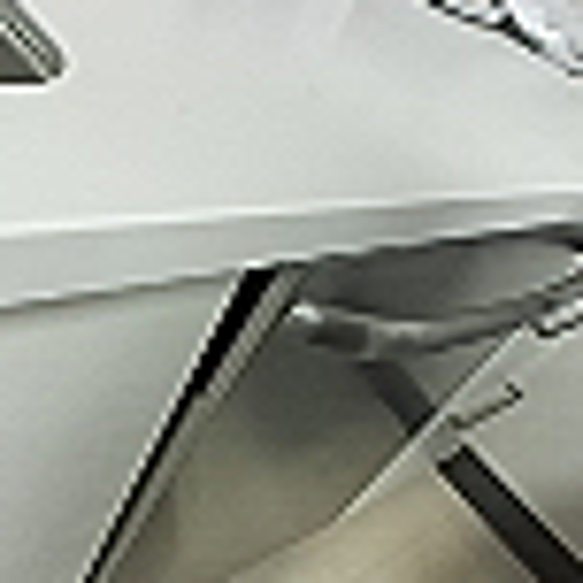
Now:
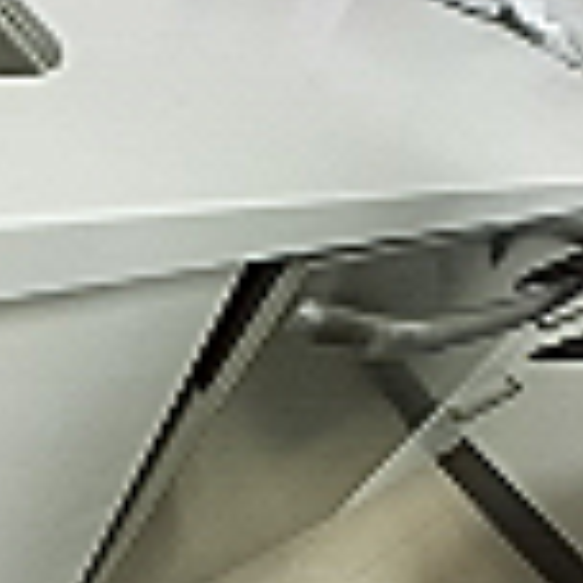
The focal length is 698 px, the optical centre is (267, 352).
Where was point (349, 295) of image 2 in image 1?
[343, 296]
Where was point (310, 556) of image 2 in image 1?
[310, 561]
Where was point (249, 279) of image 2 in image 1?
[249, 287]
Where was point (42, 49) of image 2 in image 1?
[43, 56]
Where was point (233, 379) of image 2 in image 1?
[225, 386]
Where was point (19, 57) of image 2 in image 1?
[21, 64]
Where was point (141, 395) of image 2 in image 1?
[138, 402]
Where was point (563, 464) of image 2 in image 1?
[564, 470]
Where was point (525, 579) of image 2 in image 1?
out of view
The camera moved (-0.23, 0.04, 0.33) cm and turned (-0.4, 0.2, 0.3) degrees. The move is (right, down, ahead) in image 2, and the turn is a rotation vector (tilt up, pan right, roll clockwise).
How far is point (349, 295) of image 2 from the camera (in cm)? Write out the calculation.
In image 1: (343, 296)
Lens distortion: small
Corrected for the turn = (343, 296) rotated by (0.4, -0.2, -0.3) degrees = (340, 291)
Shift in x = 340 − 349 = -9 px, too small to triangulate
Depth ≈ 48.9 cm
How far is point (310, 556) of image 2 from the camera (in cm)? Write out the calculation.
In image 1: (310, 561)
Lens distortion: small
Corrected for the turn = (310, 561) rotated by (0.4, -0.2, -0.3) degrees = (309, 555)
Shift in x = 309 − 310 = -1 px, too small to triangulate
Depth ≈ 134.4 cm
